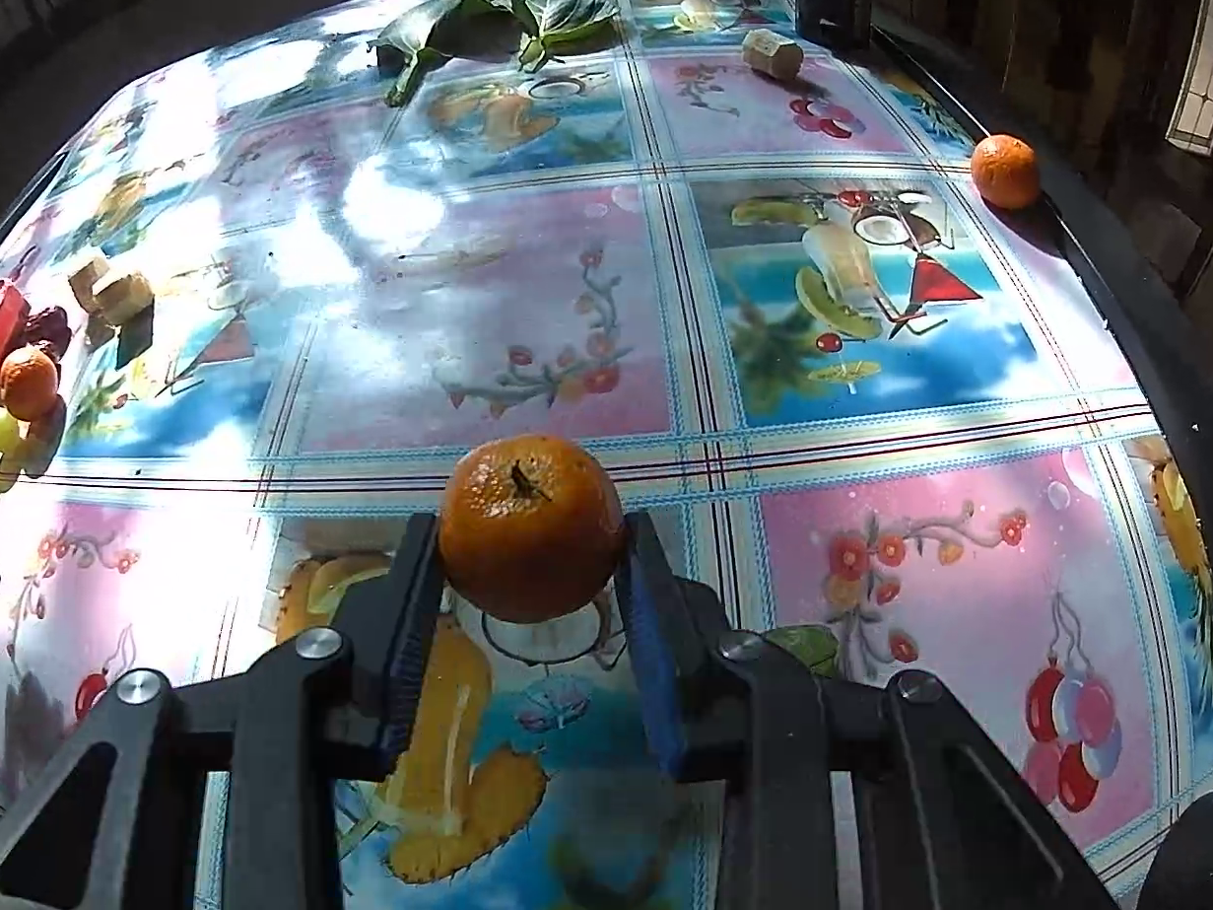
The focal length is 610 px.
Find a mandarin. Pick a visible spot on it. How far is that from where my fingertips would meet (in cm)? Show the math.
Where the fingertips would meet: at (530, 547), depth ~ 12.9 cm
Mandarin: at (529, 511), depth ~ 9.9 cm
Forward = object depth - fingertip depth = 9.9 - 12.9 = -3.0 cm
Right of the fingertips ~ 0.0 cm
Down from the fingertips ~ -1.5 cm
Distance = sqrt(forward**2 + right**2 + down**2) = sqrt((-3.0)**2 + 0.0**2 + (-1.5)**2) = 3.4 cm
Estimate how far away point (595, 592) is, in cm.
10.8
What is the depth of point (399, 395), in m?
0.207
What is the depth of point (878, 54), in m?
0.325
